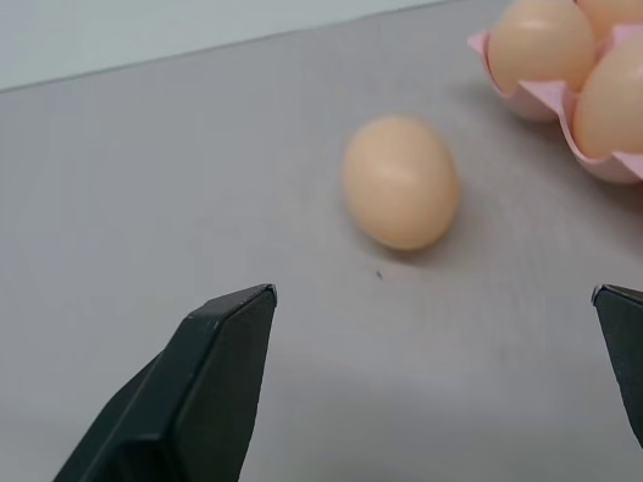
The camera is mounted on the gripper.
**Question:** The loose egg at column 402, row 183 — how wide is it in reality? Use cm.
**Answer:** Roughly 3.9 cm

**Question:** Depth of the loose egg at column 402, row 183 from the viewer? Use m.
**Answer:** Roughly 0.150 m

